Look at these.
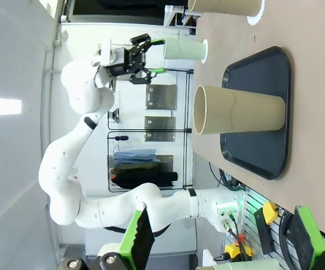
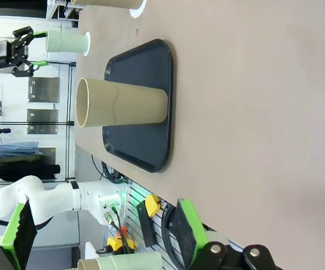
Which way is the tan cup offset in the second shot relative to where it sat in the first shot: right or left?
left

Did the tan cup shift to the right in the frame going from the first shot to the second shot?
no

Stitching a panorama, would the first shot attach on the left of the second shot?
yes

